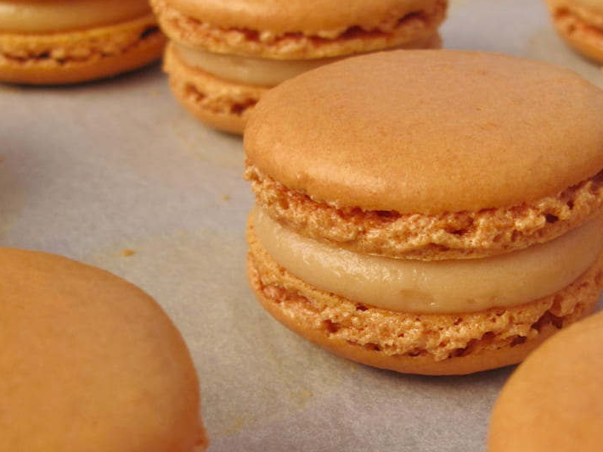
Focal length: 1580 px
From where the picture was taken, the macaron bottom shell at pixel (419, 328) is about 186 millimetres away.
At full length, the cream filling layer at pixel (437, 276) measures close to 37 millimetres.
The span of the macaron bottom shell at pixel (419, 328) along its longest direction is 40 millimetres.
